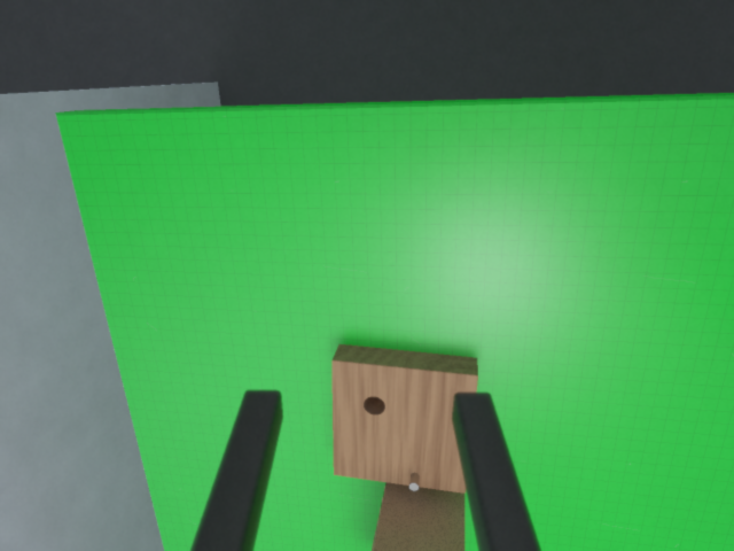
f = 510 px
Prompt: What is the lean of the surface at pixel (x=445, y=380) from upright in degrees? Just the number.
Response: 90

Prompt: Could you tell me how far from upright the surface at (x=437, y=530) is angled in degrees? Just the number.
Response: 0

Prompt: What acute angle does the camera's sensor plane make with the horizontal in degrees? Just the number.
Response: 24

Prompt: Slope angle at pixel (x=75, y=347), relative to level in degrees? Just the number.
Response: 90

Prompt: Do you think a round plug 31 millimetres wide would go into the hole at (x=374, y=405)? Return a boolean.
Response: False

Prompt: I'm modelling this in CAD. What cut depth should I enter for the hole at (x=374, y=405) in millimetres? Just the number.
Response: 21

